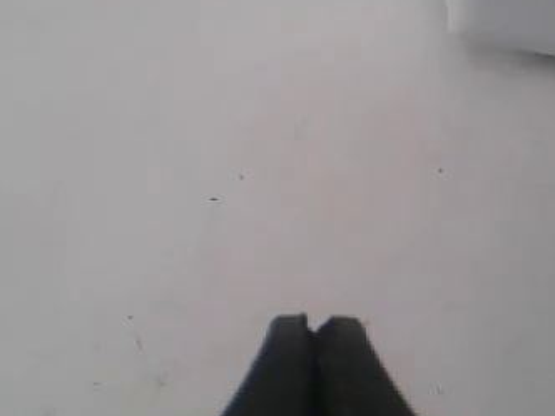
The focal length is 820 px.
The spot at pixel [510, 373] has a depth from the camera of 0.252 meters.
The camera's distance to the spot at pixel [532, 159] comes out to 0.318 meters.
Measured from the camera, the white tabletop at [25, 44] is 0.414 meters away.
